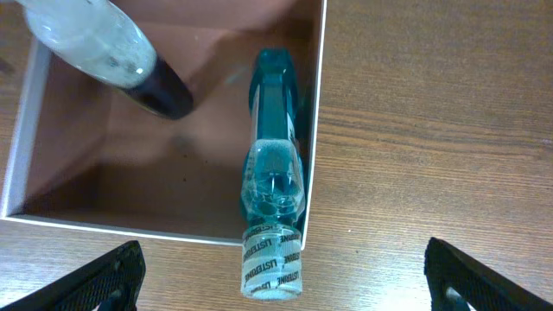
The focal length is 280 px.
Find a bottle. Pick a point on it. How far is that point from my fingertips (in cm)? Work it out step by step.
Where the fingertips would meet: at (273, 257), depth ≈ 9.5 cm
Bottle: at (89, 33), depth ≈ 15.6 cm
Ahead = object depth − fingertip depth = 15.6 − 9.5 = 6.1 cm
Right of the fingertips ≈ -10.3 cm
Down from the fingertips ≈ -10.3 cm
Straight-line distance = √(ahead² + right² + down²) = √(6.1² + (-10.3)² + (-10.3)²) = 15.8 cm
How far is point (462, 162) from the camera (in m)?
0.274
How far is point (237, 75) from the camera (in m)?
0.279
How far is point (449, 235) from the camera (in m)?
0.267
